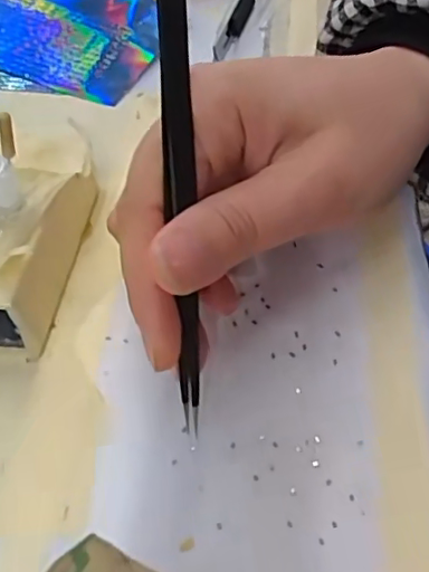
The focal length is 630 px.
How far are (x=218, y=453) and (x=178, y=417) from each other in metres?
0.02

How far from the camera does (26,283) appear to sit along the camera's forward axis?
202mm

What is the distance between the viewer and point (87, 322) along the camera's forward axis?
0.22 metres

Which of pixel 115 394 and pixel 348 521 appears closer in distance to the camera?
pixel 348 521

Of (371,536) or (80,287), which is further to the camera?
(80,287)

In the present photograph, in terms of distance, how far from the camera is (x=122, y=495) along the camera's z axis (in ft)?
0.63

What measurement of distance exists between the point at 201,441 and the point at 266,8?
0.769 feet

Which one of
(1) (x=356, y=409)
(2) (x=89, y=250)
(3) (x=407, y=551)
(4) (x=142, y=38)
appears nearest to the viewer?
(3) (x=407, y=551)

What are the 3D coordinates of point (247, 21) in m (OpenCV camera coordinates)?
(0.017, -0.141, 0.321)

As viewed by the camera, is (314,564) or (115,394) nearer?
(314,564)

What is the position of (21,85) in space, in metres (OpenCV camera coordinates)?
(-0.097, -0.101, 0.309)

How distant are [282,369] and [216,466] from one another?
0.118ft

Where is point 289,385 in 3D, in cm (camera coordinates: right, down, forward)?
(2.4, 3.0, 20.3)

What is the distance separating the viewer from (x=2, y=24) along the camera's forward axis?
12.87 inches

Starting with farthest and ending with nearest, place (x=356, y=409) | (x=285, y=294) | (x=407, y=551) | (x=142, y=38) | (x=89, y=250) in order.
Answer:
(x=142, y=38)
(x=89, y=250)
(x=285, y=294)
(x=356, y=409)
(x=407, y=551)

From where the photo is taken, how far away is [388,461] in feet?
0.62

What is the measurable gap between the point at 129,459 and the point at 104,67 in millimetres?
193

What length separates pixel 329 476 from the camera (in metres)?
0.19

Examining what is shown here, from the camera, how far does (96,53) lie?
30.9 centimetres

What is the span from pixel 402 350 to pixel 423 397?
0.053ft

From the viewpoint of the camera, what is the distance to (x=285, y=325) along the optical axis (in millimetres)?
215

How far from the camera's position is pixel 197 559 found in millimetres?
178
